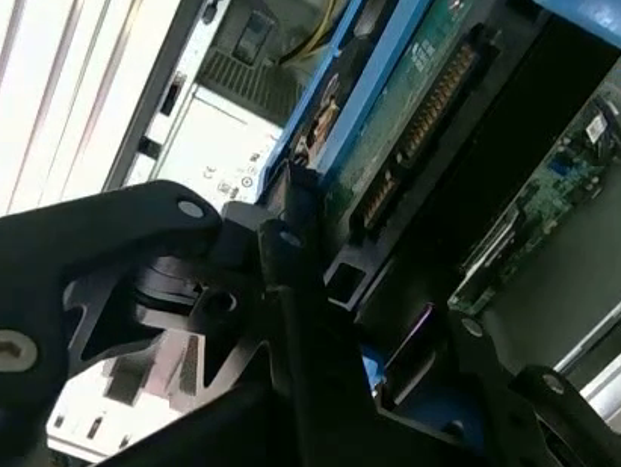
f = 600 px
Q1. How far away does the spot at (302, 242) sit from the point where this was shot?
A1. ~0.120 metres

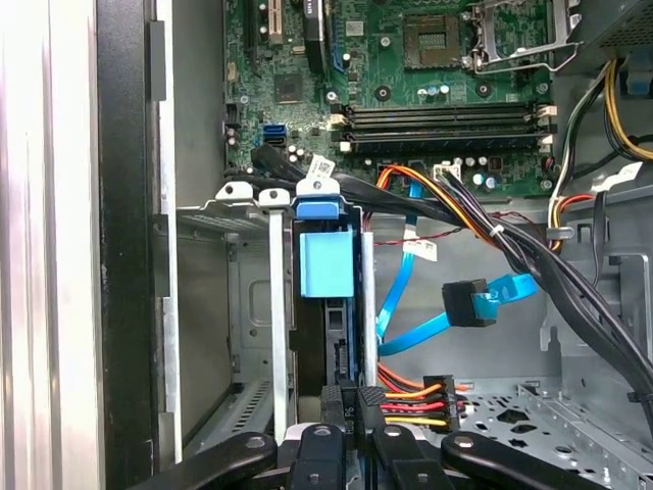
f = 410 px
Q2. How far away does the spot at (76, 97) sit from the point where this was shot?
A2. ~0.152 metres

